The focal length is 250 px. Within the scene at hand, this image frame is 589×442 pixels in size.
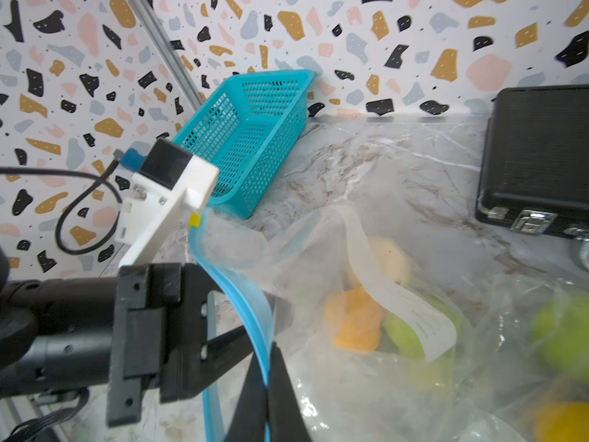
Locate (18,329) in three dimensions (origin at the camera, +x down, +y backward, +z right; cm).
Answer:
(4.8, -10.3, -13.0)

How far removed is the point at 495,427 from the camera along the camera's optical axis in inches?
10.37

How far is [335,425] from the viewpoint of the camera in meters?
0.289

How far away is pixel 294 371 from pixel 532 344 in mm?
259

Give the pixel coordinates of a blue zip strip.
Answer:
(247, 298)

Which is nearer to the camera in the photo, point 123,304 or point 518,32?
point 123,304

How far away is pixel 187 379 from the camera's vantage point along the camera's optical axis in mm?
126

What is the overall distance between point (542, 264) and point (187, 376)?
0.404 metres

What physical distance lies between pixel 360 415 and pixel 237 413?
0.943 feet

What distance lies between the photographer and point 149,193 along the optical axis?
0.162 meters

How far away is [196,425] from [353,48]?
2.088ft

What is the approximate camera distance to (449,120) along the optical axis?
495 mm

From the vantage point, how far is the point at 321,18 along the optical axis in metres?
0.467

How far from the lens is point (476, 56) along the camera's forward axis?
438 mm

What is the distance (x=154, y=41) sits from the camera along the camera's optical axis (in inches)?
23.59

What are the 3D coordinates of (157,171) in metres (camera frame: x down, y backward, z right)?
(-0.031, -0.154, -0.091)

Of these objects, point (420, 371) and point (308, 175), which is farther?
point (308, 175)

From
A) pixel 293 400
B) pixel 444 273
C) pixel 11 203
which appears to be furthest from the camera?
pixel 11 203
